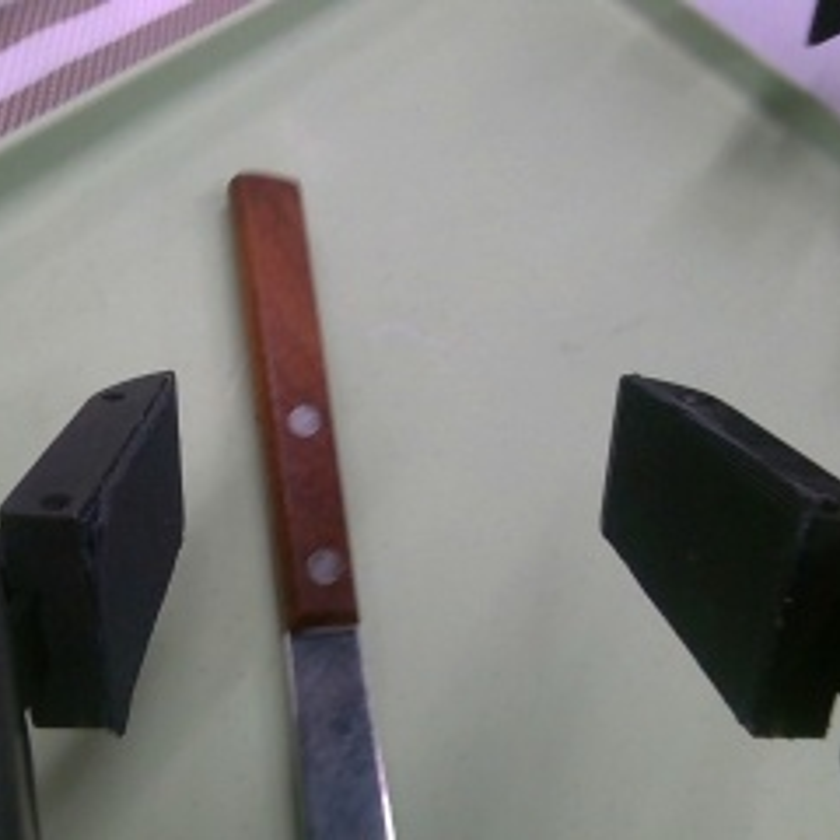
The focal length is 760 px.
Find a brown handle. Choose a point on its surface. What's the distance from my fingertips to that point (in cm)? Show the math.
Where the fingertips would meet: at (386, 433), depth ≈ 11.2 cm
Brown handle: at (320, 603), depth ≈ 13.1 cm
Ahead = object depth − fingertip depth = 13.1 − 11.2 = 1.9 cm
Right of the fingertips ≈ -1.0 cm
Down from the fingertips ≈ 3.0 cm
Total distance = √(ahead² + right² + down²) = √(1.9² + (-1.0)² + 3.0²) = 3.7 cm
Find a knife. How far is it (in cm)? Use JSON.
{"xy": [348, 799], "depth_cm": 12.1}
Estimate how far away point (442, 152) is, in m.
0.209
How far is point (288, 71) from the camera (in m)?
0.203
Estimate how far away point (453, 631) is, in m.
0.144
